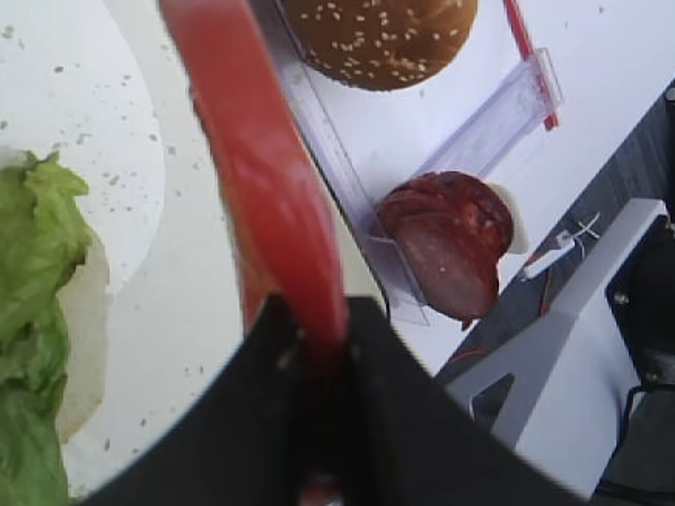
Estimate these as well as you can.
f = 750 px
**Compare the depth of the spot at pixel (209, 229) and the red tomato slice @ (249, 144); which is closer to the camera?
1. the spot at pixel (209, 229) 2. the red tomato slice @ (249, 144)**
2.

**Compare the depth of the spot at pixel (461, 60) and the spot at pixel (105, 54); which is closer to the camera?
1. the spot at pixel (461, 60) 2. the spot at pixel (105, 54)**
2.

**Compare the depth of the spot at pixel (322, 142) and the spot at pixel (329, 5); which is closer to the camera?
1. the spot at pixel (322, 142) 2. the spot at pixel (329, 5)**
2.

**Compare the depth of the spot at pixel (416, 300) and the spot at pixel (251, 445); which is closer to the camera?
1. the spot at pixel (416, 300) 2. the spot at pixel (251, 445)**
2.

